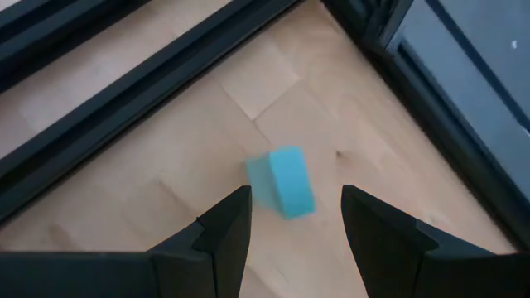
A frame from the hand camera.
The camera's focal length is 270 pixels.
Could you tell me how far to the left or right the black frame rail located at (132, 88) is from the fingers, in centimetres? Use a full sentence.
Seen from the wrist camera, the black frame rail located at (132, 88) is offset from the fingertips by 7.8 cm left.
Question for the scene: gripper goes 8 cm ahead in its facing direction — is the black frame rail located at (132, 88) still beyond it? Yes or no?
no
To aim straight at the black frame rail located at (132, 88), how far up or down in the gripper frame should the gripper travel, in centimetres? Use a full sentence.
Measured in the wrist cam image, the black frame rail located at (132, 88)'s vertical distance from the end effector's aim line is 4.0 cm up.
